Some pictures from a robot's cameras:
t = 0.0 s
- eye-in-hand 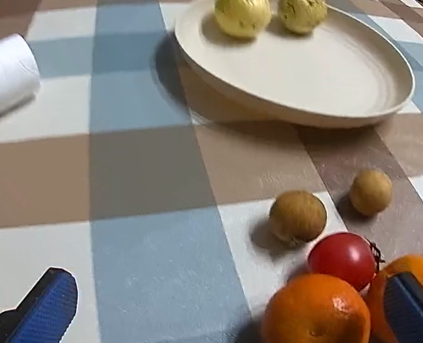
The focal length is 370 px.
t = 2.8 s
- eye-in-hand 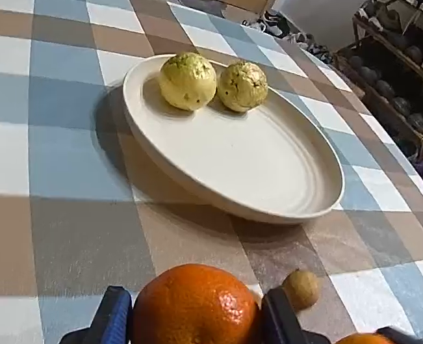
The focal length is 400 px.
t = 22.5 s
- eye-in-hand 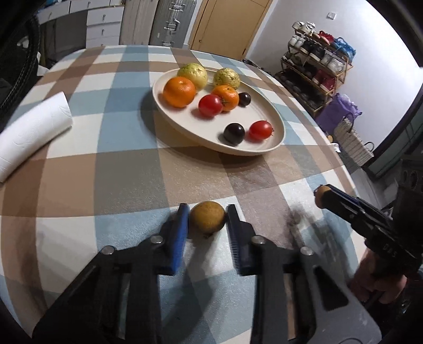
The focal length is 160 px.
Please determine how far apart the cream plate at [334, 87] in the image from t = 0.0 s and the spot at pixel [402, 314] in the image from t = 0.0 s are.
22.1 cm.
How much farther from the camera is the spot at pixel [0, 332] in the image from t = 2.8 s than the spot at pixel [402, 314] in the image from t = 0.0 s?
6.0 cm.
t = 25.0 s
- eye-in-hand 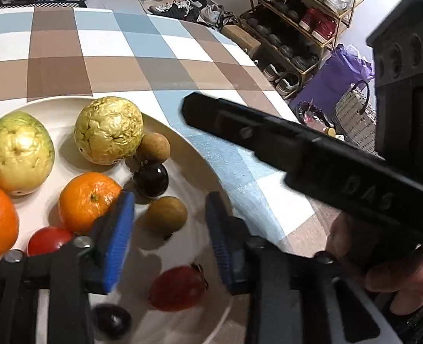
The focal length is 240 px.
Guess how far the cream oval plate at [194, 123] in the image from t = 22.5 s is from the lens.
19.4 cm.
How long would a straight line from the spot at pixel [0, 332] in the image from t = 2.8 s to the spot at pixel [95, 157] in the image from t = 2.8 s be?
13.5 cm.
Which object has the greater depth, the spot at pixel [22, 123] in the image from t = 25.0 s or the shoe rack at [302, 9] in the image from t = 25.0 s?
The shoe rack at [302, 9] in the image from t = 25.0 s.
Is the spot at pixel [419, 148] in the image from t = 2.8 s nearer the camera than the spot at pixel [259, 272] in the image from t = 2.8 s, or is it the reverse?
The spot at pixel [259, 272] in the image from t = 2.8 s.
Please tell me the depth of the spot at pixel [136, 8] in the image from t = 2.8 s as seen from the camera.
49.4 cm.
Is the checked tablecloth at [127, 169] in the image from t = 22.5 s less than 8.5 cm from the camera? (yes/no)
No.
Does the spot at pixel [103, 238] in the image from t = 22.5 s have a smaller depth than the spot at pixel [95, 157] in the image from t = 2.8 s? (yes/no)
Yes.
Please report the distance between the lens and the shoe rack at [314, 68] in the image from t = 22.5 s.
119.5 cm.
